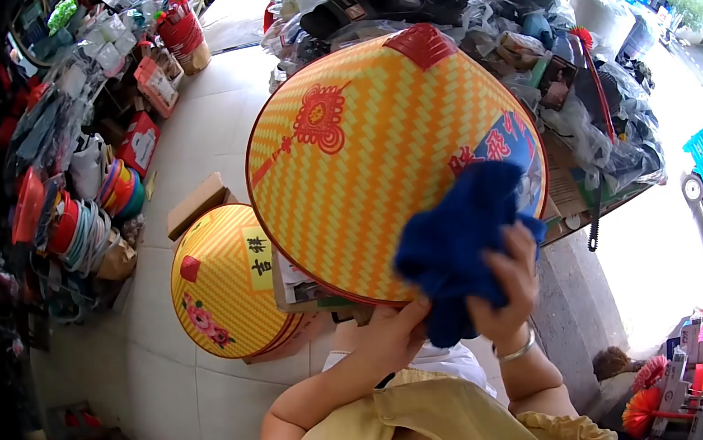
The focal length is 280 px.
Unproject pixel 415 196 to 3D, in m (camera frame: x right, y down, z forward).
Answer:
(0.056, -0.020, 0.238)

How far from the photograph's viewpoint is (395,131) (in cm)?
22.3

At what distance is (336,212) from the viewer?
261 mm

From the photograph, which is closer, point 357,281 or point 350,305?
point 357,281

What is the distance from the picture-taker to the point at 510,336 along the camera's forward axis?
0.234 meters

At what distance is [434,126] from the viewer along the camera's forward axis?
0.712 ft

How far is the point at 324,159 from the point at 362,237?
0.264 ft

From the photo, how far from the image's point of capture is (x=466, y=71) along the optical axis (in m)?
0.213

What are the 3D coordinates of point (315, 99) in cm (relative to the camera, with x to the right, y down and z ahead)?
(-3.9, -12.1, 26.0)

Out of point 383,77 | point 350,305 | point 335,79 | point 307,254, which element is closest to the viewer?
point 383,77

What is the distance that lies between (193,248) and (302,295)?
0.331 metres

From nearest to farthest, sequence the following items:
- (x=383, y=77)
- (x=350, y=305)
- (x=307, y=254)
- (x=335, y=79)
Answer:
(x=383, y=77) < (x=335, y=79) < (x=307, y=254) < (x=350, y=305)

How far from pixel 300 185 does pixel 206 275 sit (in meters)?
0.401

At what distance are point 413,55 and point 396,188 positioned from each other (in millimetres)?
117

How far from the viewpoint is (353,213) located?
0.256 m

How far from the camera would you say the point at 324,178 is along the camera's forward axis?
0.259 meters

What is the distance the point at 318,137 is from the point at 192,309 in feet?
1.782

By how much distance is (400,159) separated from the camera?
22.9 cm

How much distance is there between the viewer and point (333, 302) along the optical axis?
0.406m

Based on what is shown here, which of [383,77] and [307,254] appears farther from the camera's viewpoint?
[307,254]

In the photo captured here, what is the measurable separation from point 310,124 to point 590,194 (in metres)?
0.563

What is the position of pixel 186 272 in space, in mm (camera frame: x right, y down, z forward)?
(-359, 114, 516)

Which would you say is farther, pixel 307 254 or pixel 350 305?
pixel 350 305
